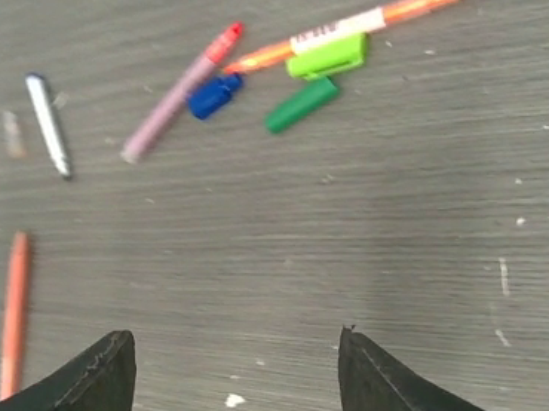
**Question:** If this scene were split into depth-ordered layers for compositing, would the layer for the white-barrelled pen @ (x=37, y=89) sit above the layer for the orange-and-white pen @ (x=417, y=5)?
**Answer:** no

**Question:** Dragging the orange-and-white pen @ (x=417, y=5) to the left in the image: toward the centre or away from the centre?
**Answer:** toward the centre

**Question:** If the green cap @ (x=318, y=92) got shoved toward the white-barrelled pen @ (x=37, y=89), would it move to the right from the camera's view?
**Answer:** no

**Question:** Knock the green cap @ (x=318, y=92) into the orange-and-white pen @ (x=417, y=5): which way does the orange-and-white pen @ (x=417, y=5) go on camera, left or right?
**Answer:** right

**Question:** Which side of the blue cap @ (x=220, y=89), right or left as the camera sees it, would you poke so that it slides farther from the white-barrelled pen @ (x=37, y=89)?
**Answer:** left

**Question:** Raising the minimum range of a depth filter until one of the orange-and-white pen @ (x=417, y=5) or the white-barrelled pen @ (x=37, y=89) is dropped, which goes first?
**Answer:** the orange-and-white pen

